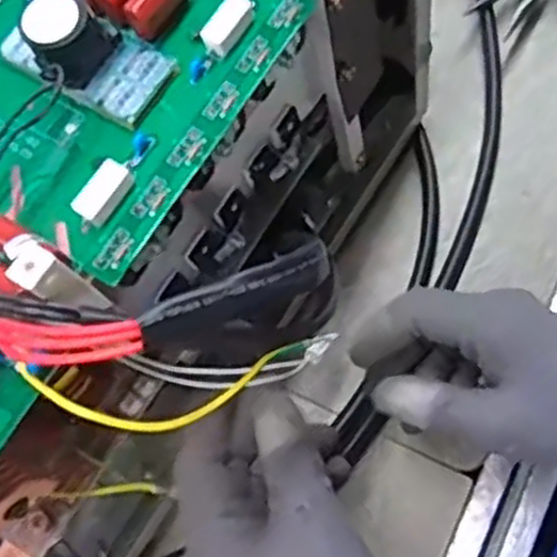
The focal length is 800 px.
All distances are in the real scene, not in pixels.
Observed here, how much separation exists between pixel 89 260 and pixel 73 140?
0.163 feet

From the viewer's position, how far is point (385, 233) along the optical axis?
48.6 cm

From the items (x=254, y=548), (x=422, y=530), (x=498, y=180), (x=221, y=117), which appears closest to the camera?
(x=221, y=117)

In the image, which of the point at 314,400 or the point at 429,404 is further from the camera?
the point at 314,400

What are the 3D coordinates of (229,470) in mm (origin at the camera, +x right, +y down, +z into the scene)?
(-21, 89, 383)

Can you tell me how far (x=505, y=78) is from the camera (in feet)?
1.64

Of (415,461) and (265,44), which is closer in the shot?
(265,44)

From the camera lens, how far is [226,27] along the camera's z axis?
0.31m

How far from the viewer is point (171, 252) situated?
1.168ft

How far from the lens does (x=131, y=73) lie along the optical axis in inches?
12.18

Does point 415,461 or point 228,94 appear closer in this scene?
point 228,94

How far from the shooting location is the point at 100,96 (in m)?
0.31

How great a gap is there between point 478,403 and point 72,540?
227 millimetres

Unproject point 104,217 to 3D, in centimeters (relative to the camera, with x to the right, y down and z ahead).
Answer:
(-6.1, -2.2, 29.7)

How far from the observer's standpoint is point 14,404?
0.933 ft

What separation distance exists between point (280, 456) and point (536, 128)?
27.1 cm

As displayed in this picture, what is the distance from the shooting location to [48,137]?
0.31 metres

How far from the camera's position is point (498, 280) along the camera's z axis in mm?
462

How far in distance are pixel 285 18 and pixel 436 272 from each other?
8.11 inches

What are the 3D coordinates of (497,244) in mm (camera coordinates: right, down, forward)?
(132, -20, 467)

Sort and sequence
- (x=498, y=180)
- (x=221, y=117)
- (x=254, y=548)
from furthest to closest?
(x=498, y=180) → (x=254, y=548) → (x=221, y=117)

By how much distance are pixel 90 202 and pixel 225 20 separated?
8.6 cm

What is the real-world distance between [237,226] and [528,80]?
243mm
